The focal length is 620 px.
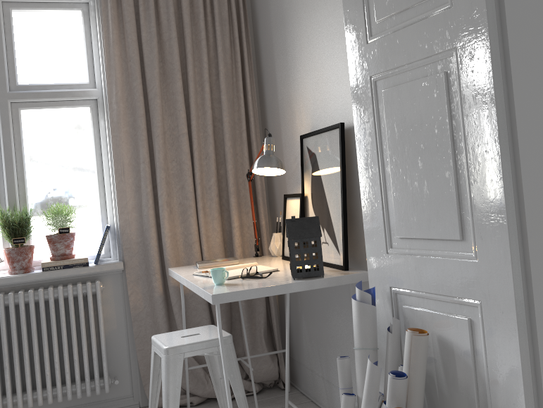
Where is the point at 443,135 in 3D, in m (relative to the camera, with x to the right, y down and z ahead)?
(0.51, -0.20, 1.81)

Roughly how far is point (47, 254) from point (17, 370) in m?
0.63

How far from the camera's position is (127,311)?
3544mm

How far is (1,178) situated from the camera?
346cm

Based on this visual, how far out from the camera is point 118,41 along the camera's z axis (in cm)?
346

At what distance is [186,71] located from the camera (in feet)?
11.7

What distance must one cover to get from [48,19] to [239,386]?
231 centimetres

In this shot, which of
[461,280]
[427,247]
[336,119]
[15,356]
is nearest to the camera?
[461,280]

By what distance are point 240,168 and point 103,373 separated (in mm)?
1340

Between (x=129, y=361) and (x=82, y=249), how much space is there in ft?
2.24

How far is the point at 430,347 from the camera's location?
1958mm

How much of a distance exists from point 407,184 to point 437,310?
0.40 metres

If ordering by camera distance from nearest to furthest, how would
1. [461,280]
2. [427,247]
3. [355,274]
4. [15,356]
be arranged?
[461,280] → [427,247] → [355,274] → [15,356]

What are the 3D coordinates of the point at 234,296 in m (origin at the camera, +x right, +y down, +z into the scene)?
(-0.13, 0.34, 2.33)

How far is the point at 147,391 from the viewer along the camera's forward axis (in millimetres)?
3503

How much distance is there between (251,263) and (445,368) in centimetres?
122

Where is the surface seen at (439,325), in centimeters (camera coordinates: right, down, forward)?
(51, 37, 191)

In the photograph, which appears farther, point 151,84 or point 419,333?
point 151,84

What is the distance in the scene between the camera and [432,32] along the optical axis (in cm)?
181

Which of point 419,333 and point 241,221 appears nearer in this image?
point 419,333

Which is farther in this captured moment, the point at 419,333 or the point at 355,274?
the point at 355,274

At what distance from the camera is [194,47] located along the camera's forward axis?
3607 mm

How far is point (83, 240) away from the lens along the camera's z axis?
361cm
